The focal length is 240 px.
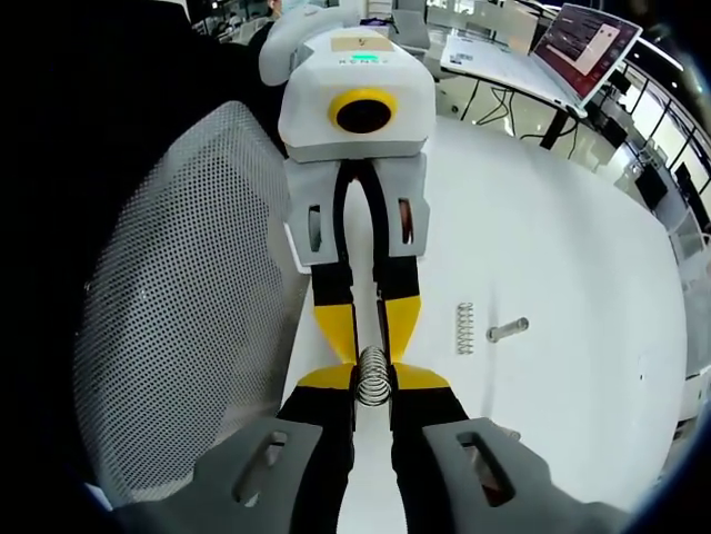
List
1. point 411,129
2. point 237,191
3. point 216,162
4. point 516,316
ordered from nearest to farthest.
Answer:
point 411,129, point 216,162, point 237,191, point 516,316

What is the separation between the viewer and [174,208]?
12.6 cm

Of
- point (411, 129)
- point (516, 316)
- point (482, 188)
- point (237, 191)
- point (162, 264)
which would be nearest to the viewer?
point (411, 129)

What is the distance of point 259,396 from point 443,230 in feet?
0.94

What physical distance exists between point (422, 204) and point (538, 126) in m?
2.87

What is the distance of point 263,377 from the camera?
21.8 cm

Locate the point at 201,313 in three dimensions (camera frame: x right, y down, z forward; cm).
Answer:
(-12.9, 4.0, 15.1)

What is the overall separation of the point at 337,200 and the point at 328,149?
0.099ft

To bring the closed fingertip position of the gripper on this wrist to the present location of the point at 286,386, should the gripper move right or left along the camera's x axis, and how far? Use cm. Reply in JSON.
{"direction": "left", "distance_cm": 8.0}

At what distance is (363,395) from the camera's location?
0.10 m

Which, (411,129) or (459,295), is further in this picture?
(459,295)

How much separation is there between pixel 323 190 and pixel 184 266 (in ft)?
0.39

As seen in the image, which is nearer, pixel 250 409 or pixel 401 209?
pixel 401 209

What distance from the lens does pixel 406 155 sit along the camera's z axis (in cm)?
12.5

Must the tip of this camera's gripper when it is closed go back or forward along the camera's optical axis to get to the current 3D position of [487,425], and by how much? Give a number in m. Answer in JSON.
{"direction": "back", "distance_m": 0.076}

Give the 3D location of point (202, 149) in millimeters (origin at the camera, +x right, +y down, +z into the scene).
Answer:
(-126, -88, 135)

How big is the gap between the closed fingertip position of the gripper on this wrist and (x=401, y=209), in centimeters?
9.5

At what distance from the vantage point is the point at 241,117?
0.16 m

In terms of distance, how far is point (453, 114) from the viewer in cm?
170.5

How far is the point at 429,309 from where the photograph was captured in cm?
22.8

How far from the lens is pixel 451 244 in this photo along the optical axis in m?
0.26

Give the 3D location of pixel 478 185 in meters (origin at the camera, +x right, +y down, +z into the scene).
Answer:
(0.167, -0.115, 0.305)

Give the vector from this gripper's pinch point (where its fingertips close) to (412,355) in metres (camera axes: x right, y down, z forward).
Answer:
(0.042, 0.026, 0.083)

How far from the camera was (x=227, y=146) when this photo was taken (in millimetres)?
155

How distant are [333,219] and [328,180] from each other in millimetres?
22

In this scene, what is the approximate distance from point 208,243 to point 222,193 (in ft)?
0.14

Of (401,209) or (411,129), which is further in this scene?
(401,209)
